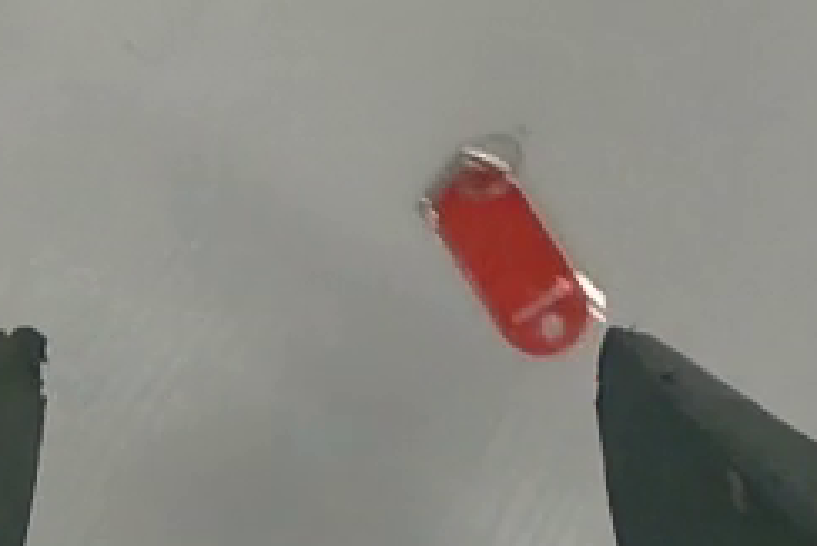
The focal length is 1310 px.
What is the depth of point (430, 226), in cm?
31.7
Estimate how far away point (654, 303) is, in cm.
31.6
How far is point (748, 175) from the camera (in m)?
0.321
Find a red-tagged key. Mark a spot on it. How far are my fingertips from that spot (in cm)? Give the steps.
Where the fingertips would meet: pixel (316, 358), depth ≈ 14.9 cm
Red-tagged key: pixel (510, 256), depth ≈ 31.2 cm
Forward = object depth - fingertip depth = 31.2 - 14.9 = 16.3 cm
Right of the fingertips ≈ 4.5 cm
Down from the fingertips ≈ -0.5 cm
Distance = √(forward² + right² + down²) = √(16.3² + 4.5² + (-0.5)²) = 16.9 cm
